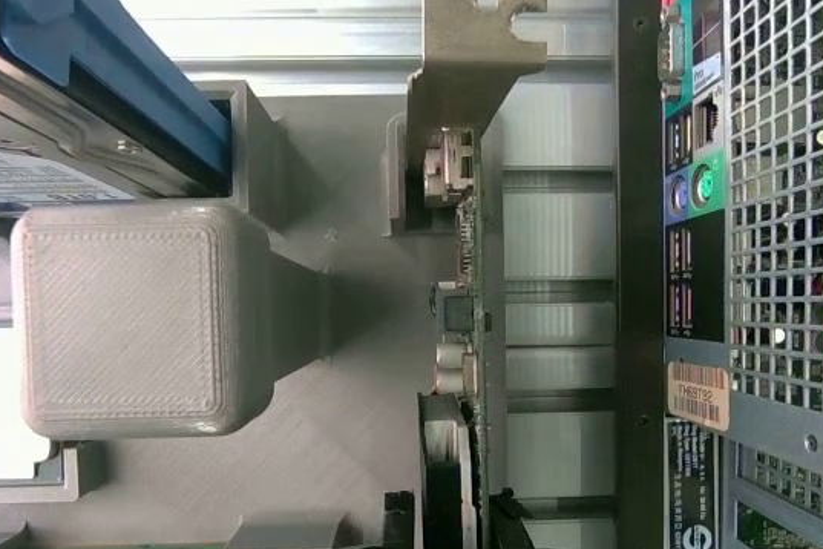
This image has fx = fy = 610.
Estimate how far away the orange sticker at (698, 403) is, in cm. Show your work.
Actual size ≈ 1.8 cm
Opposite edges: (697, 424), (700, 366)
Apparent size = √((700 - 697)² + (424 - 366)²) = 58 px
Depth = focal length · actual size / apparent size = 610 · 1.8 / 58 = 18.9 cm
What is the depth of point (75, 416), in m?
0.071
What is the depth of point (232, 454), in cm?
21.2
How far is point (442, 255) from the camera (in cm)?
21.2
